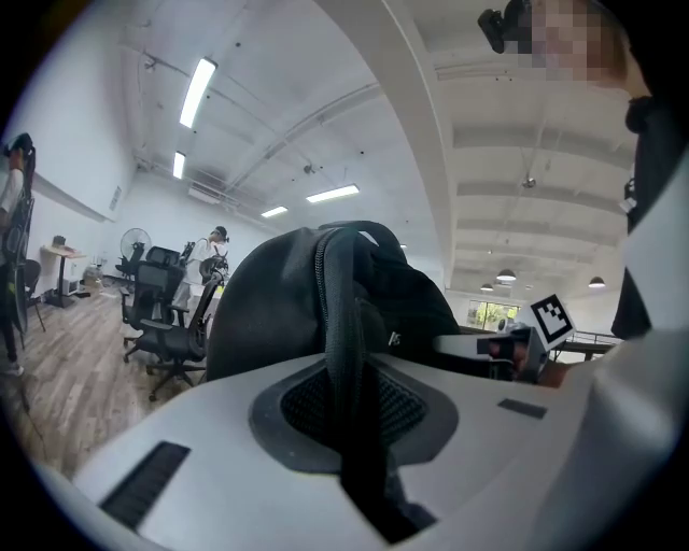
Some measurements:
Say the depth of the spot at pixel (314, 199). Answer in m. Just the number.
3.12
The spot at pixel (454, 224) vs the spot at pixel (394, 136): how much deeper into the scene is the first (m)? Just the number.
2.13
camera to the spot at pixel (294, 177) longer than camera to the spot at pixel (345, 125)?
Yes
Where along the depth axis is the spot at pixel (420, 185), counting from the camera (m)? Just the number.
3.21
Where along the depth axis is the spot at pixel (469, 310), counting from the camera (m)? Just the number.
6.57
Could you work out the distance between the spot at pixel (294, 177) and the spot at pixel (394, 136) (m)? Just the number.
2.58
